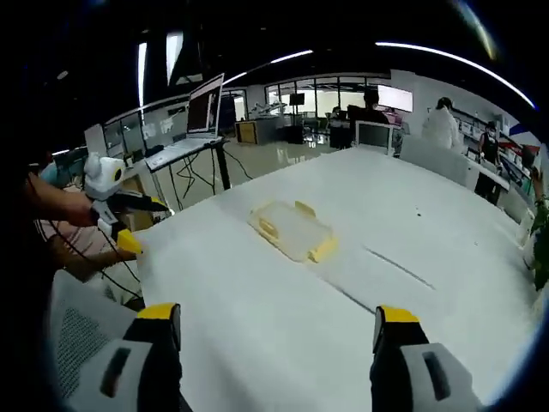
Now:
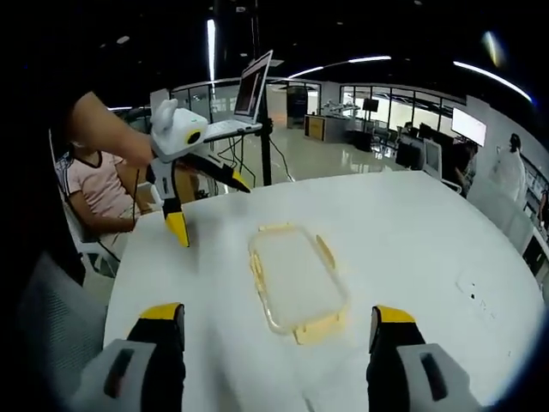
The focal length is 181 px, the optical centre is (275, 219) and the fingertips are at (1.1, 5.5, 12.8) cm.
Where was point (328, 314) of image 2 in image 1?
[324, 239]
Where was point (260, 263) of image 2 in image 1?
[269, 224]
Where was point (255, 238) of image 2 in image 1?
[252, 216]
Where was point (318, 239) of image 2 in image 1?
[297, 203]
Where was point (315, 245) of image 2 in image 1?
[293, 209]
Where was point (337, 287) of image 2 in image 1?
[322, 226]
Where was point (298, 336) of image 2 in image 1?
[313, 257]
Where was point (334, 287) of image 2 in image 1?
[320, 228]
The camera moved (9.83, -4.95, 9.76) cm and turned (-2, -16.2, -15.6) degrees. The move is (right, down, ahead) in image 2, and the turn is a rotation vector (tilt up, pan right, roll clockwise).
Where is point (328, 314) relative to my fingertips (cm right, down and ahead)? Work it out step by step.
Same point in image 1: (324, 239)
Lens distortion: too large to triangulate
Estimated depth ≈ 19.1 cm
Right of the camera ≈ 6.4 cm
Down from the camera ≈ 11.5 cm
From the fingertips = (right, down, depth) − fingertips = (6.4, 11.5, 19.1) − (1.1, 5.5, 12.8) = (5.3, 6.0, 6.3) cm
Between the fingers? no
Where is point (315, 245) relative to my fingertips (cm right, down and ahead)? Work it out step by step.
Same point in image 1: (293, 209)
Lens distortion: small
With the camera's turn undone = (293, 209) rotated by (2, 16.2, 15.6) degrees = (350, 215)
Disparity in x = 350 − 315 = 35 px
Pixels from centre = 350 − 275 = 75 px
Depth = (focal length × move right − pixels from centre × move ahead) / disparity = (181 × 9.83 − 75 × 9.76) / 35 = (1779.23 − 732) / 35 = 1047.23 / 35 = 29.9 cm
Right of the camera = (x − centre x) × depth / focal length = (315 − 275) × 29.9 / 181 = 6.6 cm
Down from the camera = (y − centre y) × depth / focal length = (245 − 219) × 29.9 / 181 = 4.3 cm
From the fingertips = (right, down, depth) − fingertips = (6.6, 4.3, 29.9) − (1.1, 5.5, 12.8) = (5.5, -1.2, 17.1) cm
Between the fingers? no
